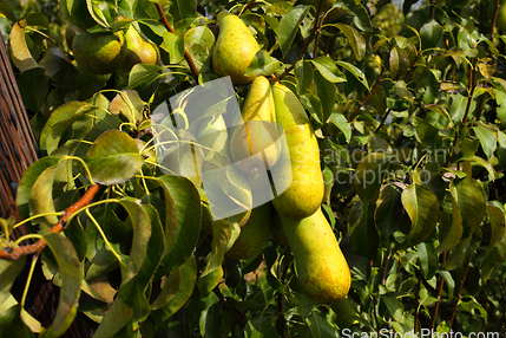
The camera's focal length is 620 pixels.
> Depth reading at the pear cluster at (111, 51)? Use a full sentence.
Looking through the camera, the pear cluster at (111, 51) is about 69.3 cm away.
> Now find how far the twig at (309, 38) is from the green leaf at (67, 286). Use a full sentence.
In the real scene, the green leaf at (67, 286) and the twig at (309, 38) are separated by 34.0 cm, point to point.
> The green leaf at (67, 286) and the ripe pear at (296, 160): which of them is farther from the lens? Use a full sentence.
Of the green leaf at (67, 286) and the ripe pear at (296, 160), the more remote from the camera is the ripe pear.
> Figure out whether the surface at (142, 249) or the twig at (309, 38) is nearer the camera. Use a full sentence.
Of the twig at (309, 38) and the surface at (142, 249), the one in front from the camera's view is the surface at (142, 249).
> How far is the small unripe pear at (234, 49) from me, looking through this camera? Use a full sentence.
The small unripe pear at (234, 49) is at a depth of 62.6 cm.
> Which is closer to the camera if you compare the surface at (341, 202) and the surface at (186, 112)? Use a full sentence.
Between the surface at (341, 202) and the surface at (186, 112), the one closer to the camera is the surface at (186, 112).
